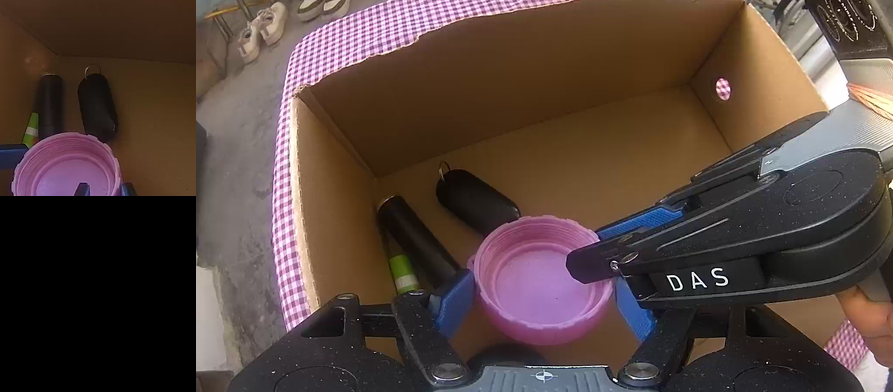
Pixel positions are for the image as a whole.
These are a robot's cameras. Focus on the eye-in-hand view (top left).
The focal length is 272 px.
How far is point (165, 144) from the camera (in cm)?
19.9
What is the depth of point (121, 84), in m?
0.23
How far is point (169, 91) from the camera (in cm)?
20.6
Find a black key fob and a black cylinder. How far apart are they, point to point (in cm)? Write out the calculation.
Black key fob: pixel (97, 106), depth ≈ 21.8 cm
Black cylinder: pixel (49, 106), depth ≈ 24.2 cm
Offset across the image ≈ 4.5 cm
Depth offset = 24.2 − 21.8 = 2.4 cm
Distance = √(offset across the image² + depth offset²) = √(4.5² + 2.4²) = 5.1 cm
